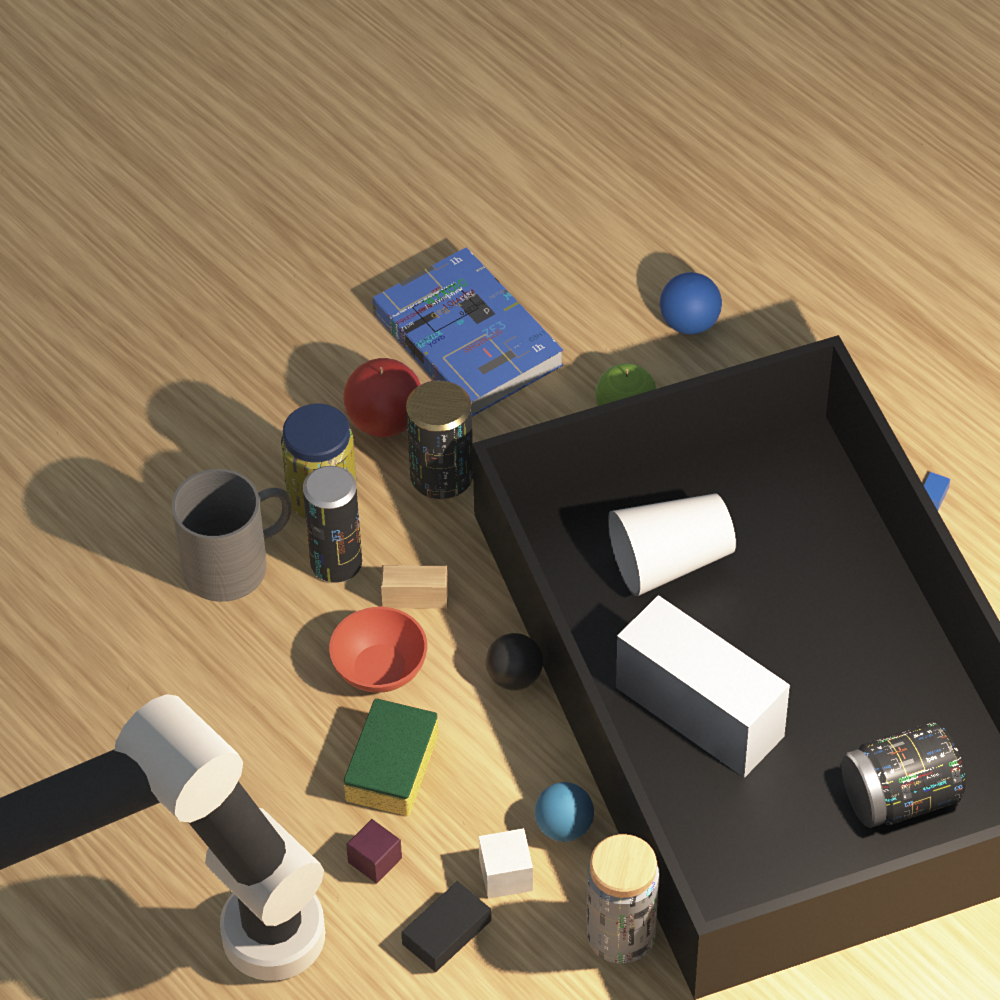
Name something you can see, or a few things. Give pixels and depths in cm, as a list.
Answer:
- jar [622, 899]: 295.0 cm
- ball [514, 661]: 318.9 cm

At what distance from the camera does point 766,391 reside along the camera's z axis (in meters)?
3.36

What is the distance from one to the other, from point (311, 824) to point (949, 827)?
2.009ft

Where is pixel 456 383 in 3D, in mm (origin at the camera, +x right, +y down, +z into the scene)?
(-46, -123, 3435)

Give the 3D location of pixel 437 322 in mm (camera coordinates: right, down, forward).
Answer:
(-67, -190, 3486)

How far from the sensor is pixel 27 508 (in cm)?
337.5

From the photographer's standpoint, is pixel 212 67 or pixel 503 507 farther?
pixel 212 67

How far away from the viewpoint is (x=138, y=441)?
3427mm

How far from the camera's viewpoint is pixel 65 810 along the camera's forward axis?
107.02 inches

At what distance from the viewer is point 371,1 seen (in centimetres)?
381.9

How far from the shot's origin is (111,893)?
3.10m

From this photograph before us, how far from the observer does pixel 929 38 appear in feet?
12.37

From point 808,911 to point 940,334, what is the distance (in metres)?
0.79

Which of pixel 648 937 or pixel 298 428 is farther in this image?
pixel 298 428

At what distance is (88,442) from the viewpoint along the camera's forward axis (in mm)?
3427

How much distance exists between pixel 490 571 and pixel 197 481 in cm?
31.1

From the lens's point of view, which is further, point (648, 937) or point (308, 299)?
point (308, 299)

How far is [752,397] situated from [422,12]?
0.73 meters
